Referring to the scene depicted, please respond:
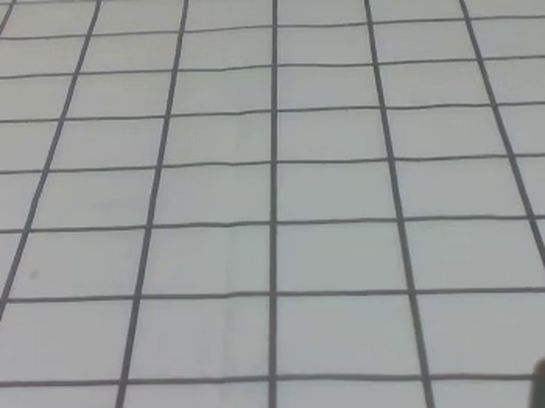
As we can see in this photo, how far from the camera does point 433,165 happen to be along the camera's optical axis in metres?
0.38

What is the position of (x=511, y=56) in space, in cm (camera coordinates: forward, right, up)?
(44.7, 11.0, 6.8)

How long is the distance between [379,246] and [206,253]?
6.3 cm

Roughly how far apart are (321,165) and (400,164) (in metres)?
0.03

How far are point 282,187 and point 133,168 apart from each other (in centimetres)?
6.4

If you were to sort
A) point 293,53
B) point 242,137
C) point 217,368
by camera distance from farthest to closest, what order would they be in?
point 293,53, point 242,137, point 217,368

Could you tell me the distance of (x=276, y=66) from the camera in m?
0.45

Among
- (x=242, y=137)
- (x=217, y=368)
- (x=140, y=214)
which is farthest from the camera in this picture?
(x=242, y=137)

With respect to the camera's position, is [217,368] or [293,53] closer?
[217,368]

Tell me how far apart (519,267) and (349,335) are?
6.8 cm

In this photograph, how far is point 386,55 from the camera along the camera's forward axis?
0.45 meters

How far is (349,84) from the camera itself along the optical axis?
0.43m

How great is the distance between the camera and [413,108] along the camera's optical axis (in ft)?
1.37

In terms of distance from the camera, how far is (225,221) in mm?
359

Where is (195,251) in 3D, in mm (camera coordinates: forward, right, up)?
(346, -28, -18)

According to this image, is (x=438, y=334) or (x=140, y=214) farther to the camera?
(x=140, y=214)

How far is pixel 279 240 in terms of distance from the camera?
34.8cm

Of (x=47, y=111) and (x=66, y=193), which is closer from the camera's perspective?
(x=66, y=193)

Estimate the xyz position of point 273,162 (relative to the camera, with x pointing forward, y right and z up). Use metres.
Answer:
(0.389, 0.000, 0.017)

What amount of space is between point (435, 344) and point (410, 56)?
187 millimetres

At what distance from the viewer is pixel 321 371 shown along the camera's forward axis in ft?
0.97

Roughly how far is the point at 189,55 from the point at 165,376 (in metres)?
0.21

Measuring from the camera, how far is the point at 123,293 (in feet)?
1.08
